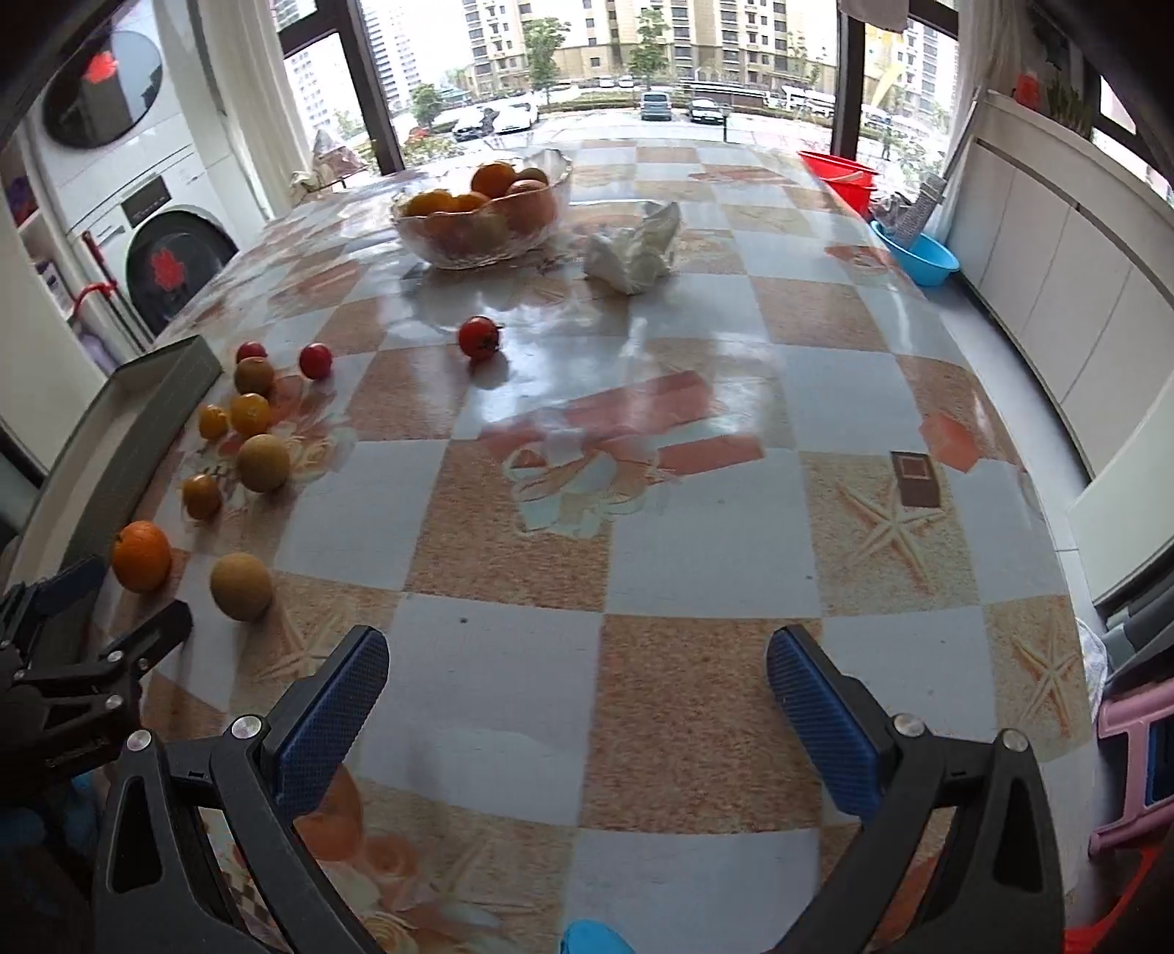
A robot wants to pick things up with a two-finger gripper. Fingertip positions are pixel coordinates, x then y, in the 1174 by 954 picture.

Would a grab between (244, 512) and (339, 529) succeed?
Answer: No

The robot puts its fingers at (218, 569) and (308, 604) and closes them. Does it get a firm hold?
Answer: Yes

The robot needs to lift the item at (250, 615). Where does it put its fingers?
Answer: [[205, 628], [308, 552]]

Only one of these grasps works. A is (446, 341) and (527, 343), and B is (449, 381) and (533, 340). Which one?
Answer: A

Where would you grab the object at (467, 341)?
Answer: [[461, 373], [501, 324]]

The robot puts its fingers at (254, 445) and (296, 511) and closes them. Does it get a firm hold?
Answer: Yes

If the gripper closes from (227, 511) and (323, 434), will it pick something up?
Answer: Yes

